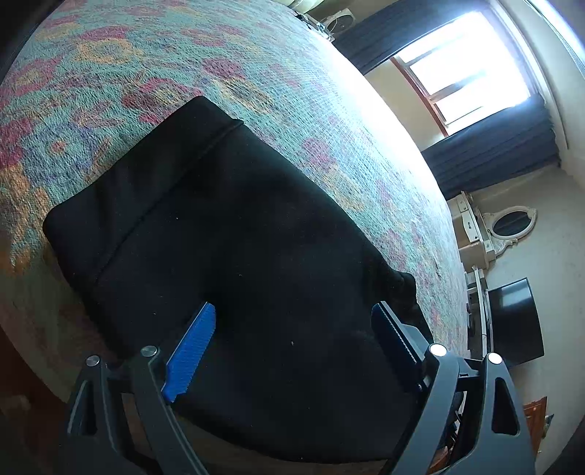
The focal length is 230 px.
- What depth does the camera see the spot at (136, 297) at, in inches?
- 3.7 in.
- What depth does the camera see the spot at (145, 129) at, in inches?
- 5.3 in.
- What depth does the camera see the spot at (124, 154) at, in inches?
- 4.7 in.
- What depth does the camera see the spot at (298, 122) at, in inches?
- 11.5 in.
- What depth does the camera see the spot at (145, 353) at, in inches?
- 2.5 in.
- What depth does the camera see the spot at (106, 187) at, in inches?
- 3.6 in.
